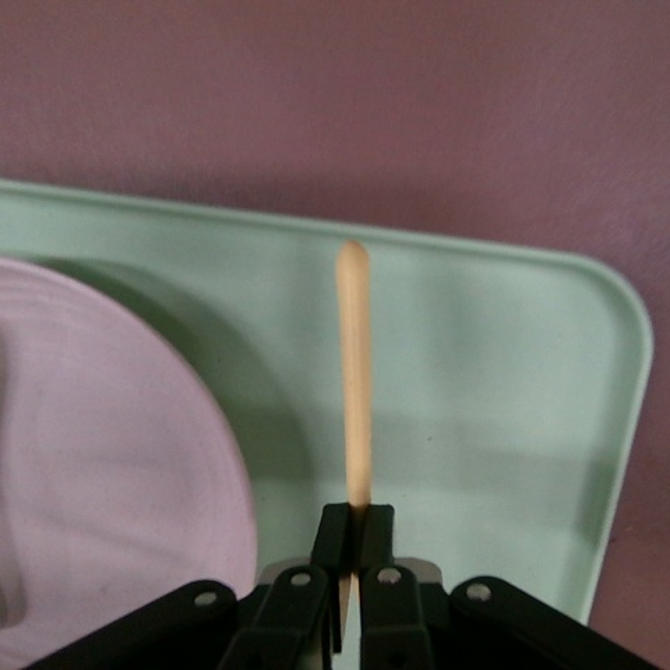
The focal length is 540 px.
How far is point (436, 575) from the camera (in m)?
0.15
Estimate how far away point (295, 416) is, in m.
0.21
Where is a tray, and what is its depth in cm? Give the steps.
Position in the image: (512, 352)
Edge pixels: (256, 503), (305, 221)
Size in pixels = √((305 - 256)² + (503 - 221)²) = 286 px
True size ≈ 11.6 cm
Distance = focal length · true size / size in pixels = 540 · 11.6 / 286 = 21.9 cm
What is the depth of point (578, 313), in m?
0.19
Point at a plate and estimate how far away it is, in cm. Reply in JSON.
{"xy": [103, 492], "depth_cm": 22.6}
